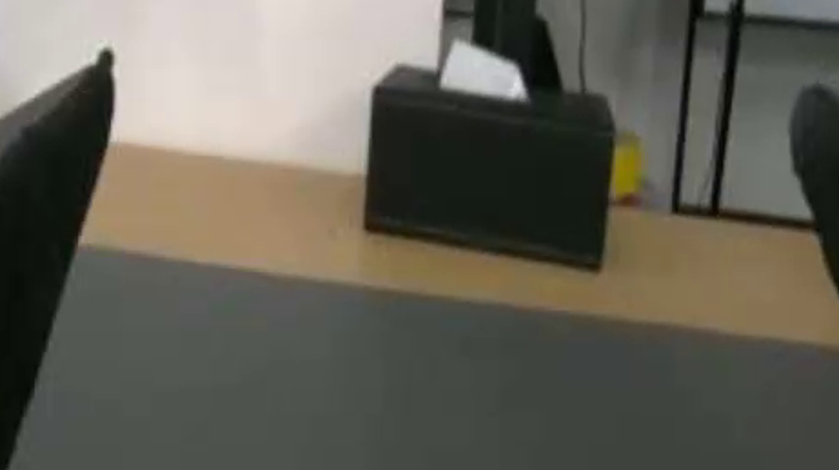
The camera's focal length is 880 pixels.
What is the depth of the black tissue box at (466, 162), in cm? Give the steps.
Real span ≈ 18.9 cm
Endpoints: (368, 147), (609, 185)
Span in pixels = √((609 − 368)² + (185 − 147)²) = 244 px
Distance = focal length × real span ÷ span in pixels = 880 × 18.9 ÷ 244 = 68.2 cm
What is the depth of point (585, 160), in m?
0.680
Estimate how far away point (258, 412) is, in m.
0.461
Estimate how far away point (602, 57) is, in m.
2.856
